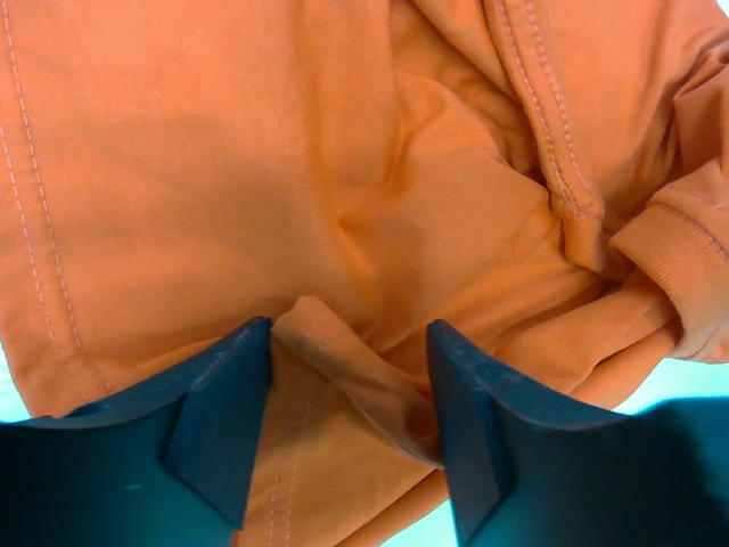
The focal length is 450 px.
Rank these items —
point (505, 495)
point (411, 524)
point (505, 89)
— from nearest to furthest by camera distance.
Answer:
point (505, 495) → point (505, 89) → point (411, 524)

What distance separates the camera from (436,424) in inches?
5.34

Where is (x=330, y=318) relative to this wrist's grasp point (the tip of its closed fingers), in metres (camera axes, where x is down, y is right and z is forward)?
(-0.004, -0.006, -0.009)

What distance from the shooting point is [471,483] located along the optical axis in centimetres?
9.1

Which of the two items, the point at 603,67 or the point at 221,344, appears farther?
the point at 603,67

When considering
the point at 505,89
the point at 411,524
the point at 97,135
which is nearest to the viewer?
the point at 97,135

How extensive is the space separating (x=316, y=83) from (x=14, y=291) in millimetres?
107

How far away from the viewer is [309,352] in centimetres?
13.7

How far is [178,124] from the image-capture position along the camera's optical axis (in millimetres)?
132

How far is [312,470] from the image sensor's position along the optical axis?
164 mm

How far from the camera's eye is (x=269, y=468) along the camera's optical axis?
6.25 inches

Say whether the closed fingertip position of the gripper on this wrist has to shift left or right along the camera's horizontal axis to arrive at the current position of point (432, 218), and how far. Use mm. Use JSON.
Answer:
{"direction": "right", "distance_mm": 28}

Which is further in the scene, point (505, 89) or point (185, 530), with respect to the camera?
point (505, 89)

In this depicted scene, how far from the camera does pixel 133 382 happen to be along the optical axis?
0.135 meters

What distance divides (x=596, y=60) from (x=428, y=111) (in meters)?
0.067

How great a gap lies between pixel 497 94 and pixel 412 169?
1.76 inches

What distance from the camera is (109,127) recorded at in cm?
12.5

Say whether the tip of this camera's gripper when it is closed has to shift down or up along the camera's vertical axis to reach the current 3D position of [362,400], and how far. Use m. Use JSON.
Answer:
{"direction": "down", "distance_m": 0.021}

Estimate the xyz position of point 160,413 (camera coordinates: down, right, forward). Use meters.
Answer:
(0.022, -0.034, 0.073)

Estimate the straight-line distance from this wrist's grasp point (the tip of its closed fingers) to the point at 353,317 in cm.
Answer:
0.7

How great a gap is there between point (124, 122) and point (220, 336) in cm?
7.0

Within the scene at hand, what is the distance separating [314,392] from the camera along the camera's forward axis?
0.154 m

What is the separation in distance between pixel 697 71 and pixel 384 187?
0.427ft

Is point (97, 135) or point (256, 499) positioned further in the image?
point (256, 499)

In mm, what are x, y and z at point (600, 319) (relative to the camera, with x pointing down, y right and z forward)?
(15, 88, 167)

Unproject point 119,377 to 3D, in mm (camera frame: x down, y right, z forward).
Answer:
(30, -76, 135)

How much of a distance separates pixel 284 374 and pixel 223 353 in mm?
42
